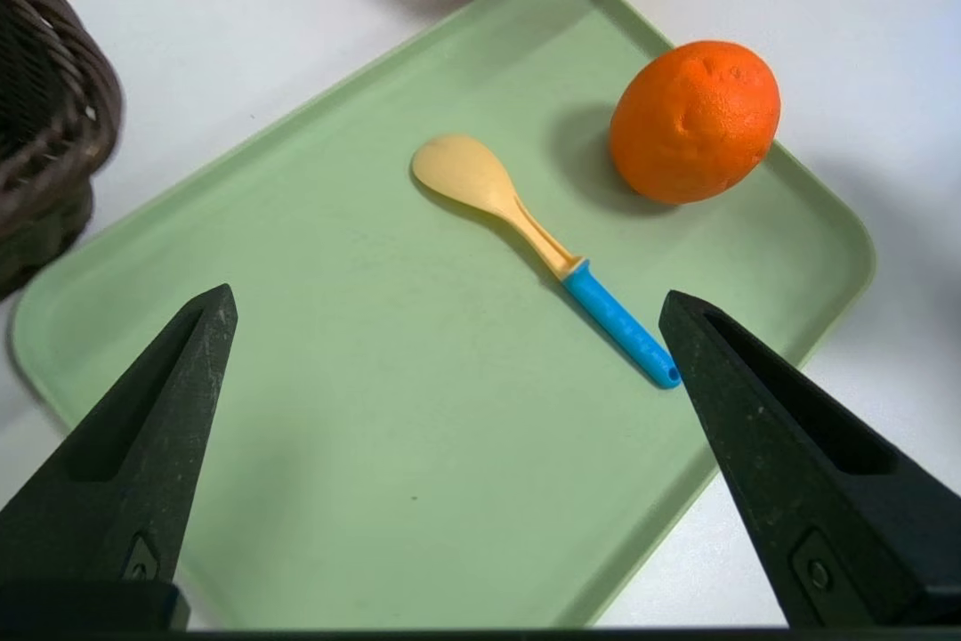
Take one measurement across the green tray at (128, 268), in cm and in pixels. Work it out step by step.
Physical span ≈ 27.6 cm
Edges: (307, 103), (631, 575)
Span in pixels = sqrt((631 - 307)^2 + (575 - 103)^2) = 573 px
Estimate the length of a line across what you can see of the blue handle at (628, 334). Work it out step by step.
Physical span ≈ 7.5 cm
Edges: (573, 271), (675, 387)
Span in pixels = sqrt((675 - 573)^2 + (387 - 271)^2) = 154 px
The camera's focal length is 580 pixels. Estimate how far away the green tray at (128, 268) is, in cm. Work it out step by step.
Distance = focal length * physical span / span in pixels = 580 * 27.6 / 573 = 27.9 cm
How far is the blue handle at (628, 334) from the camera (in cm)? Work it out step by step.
Distance = focal length * physical span / span in pixels = 580 * 7.5 / 154 = 28.2 cm
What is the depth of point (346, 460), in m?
0.254
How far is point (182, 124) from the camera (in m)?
0.297
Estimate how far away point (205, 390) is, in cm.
10.5
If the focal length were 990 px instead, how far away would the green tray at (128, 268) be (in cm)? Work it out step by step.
Distance = focal length * physical span / span in pixels = 990 * 27.6 / 573 = 47.7 cm
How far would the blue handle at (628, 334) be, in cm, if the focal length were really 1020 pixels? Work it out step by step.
Distance = focal length * physical span / span in pixels = 1020 * 7.5 / 154 = 49.7 cm
